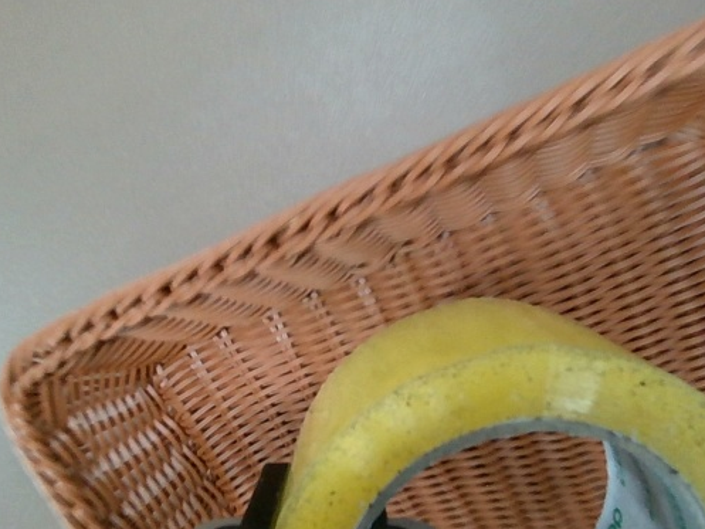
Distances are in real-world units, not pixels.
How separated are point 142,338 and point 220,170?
83mm

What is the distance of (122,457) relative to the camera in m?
0.252

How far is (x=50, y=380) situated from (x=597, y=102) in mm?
234

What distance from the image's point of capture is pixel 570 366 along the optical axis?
0.325ft

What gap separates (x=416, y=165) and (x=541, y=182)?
0.068 m

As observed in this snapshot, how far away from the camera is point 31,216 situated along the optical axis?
0.889 ft

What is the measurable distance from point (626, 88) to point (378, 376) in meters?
0.129

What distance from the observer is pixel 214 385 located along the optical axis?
0.270 meters

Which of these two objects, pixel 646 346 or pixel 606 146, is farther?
pixel 646 346

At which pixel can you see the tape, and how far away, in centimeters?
(505, 383), 10.0 centimeters

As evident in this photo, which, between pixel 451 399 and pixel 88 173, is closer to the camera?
pixel 451 399

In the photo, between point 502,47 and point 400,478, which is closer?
point 400,478

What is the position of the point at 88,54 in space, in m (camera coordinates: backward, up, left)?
(-0.251, 0.095, 0.119)

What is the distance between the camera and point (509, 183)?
8.51 inches

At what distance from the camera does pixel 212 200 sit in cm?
25.8

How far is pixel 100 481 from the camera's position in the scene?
24.0 centimetres

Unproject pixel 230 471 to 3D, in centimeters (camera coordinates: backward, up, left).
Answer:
(-28.0, -10.7, 6.3)

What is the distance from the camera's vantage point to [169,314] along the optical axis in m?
0.218
